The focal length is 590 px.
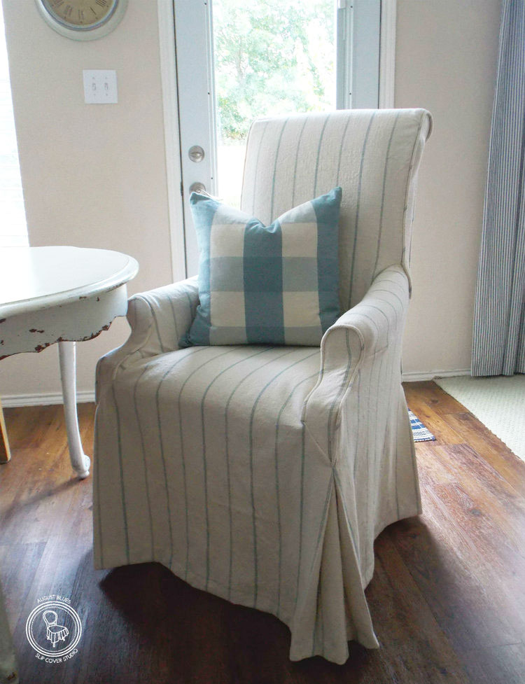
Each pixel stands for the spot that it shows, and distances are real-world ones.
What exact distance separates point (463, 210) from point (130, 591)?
1805mm

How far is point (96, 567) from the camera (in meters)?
1.31

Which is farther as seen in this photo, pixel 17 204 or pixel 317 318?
pixel 17 204

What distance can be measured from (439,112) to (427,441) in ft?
3.94

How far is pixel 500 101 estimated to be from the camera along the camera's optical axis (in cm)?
214

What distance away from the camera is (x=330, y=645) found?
106 cm

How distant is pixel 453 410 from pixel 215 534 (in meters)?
1.25

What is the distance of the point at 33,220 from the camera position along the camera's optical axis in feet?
6.99

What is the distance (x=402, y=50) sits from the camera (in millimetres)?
2104

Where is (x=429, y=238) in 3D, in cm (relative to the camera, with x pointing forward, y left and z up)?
(230, -65, 40)

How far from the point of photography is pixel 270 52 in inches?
81.1

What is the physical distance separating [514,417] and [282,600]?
126 cm

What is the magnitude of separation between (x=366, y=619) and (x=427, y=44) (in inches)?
75.6

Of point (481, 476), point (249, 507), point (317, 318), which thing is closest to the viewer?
point (249, 507)

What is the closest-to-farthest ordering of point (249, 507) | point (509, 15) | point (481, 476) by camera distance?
point (249, 507)
point (481, 476)
point (509, 15)

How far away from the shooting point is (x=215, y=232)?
1413 mm

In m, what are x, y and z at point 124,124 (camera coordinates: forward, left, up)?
(2.07, 0.49, 0.76)

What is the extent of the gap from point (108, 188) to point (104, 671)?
5.17ft

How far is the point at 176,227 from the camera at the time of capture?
218 centimetres

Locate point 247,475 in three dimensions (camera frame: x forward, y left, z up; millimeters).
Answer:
(1104, 28, -248)

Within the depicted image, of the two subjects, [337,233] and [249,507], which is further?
[337,233]

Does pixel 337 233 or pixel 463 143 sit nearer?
pixel 337 233

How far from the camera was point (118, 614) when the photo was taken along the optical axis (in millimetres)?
1229
